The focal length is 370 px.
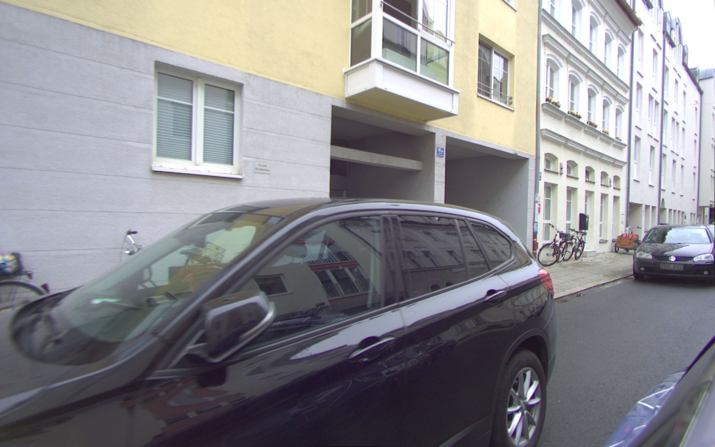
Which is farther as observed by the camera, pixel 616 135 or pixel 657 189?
pixel 657 189

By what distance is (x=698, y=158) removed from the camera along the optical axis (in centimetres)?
3112

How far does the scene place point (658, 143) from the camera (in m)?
21.9

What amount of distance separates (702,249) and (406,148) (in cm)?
760

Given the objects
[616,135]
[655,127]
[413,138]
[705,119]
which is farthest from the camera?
[705,119]

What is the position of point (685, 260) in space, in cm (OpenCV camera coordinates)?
(814, 97, 903)

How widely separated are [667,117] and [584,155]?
16201 mm

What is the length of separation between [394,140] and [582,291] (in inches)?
208

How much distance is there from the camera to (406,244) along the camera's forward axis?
2.85 metres

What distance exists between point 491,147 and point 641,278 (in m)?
5.25

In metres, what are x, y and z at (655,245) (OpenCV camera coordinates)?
(8.05, 0.67, 9.83)

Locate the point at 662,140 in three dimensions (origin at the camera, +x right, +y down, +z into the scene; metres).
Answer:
(18.80, -4.60, 22.46)

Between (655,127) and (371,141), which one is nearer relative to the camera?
(371,141)

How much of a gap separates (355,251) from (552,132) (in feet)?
35.8

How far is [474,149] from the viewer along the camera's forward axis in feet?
37.1

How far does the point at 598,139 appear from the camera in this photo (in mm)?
15004

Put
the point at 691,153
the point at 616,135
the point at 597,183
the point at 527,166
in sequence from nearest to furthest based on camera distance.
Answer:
the point at 527,166, the point at 597,183, the point at 616,135, the point at 691,153

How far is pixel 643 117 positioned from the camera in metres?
19.9

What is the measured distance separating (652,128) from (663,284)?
1710 cm

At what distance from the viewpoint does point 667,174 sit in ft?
79.6

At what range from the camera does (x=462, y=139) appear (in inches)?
353

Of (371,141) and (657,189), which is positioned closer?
(371,141)

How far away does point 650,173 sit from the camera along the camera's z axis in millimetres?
20708
